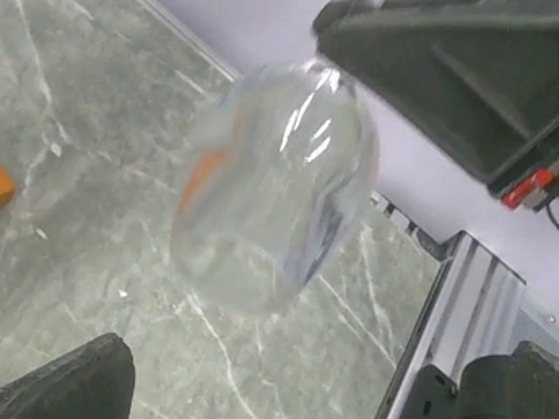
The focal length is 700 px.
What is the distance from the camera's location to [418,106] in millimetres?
242

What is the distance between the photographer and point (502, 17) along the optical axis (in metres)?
0.220

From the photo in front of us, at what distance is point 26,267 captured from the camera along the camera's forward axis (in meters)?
0.474

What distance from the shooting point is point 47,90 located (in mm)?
565

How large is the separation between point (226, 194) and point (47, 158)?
0.324 metres

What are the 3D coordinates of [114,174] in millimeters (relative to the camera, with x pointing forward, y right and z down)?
(553, -124, -26)

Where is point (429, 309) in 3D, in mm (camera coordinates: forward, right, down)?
(647, 142, 94)

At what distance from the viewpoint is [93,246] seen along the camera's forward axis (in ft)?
1.664

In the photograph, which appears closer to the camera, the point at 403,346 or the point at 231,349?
the point at 231,349

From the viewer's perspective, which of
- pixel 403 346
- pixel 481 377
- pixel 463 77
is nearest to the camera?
pixel 463 77

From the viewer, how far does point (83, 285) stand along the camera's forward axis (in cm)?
48.7

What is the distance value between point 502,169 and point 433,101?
0.036 meters

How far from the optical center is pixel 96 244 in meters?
0.509

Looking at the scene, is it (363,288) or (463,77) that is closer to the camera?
(463,77)

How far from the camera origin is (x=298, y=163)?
237 millimetres

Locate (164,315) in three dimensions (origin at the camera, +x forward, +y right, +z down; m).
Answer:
(0.503, -0.080, 0.076)

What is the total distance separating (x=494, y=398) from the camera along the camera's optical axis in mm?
433

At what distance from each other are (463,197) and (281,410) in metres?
0.327

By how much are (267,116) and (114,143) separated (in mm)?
357

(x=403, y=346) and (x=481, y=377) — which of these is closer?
(x=481, y=377)

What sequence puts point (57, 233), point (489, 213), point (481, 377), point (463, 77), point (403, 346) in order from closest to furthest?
point (463, 77) → point (481, 377) → point (57, 233) → point (403, 346) → point (489, 213)

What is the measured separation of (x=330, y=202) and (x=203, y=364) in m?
0.286

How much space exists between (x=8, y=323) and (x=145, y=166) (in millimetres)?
174
